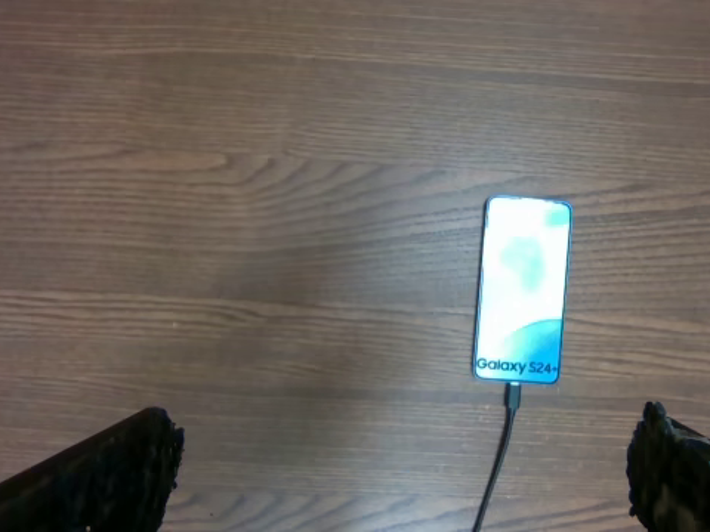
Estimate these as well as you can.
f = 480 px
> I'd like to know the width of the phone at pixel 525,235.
7.5 centimeters
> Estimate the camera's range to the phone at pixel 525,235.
41.3 centimeters
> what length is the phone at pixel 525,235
15.8 centimeters
